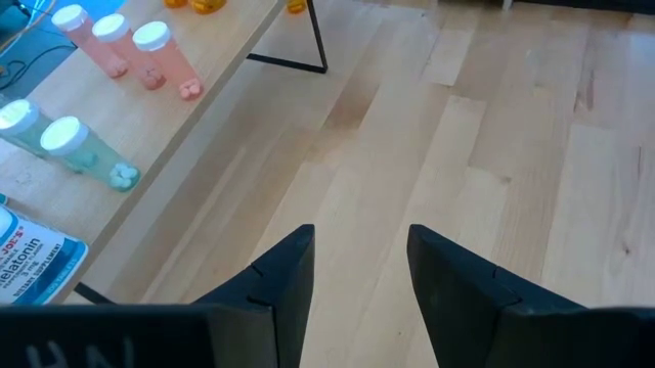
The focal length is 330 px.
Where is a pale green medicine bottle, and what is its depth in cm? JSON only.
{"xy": [72, 143], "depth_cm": 20.7}
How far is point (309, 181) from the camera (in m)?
0.41
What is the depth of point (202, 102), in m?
0.29
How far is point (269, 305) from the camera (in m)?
0.06
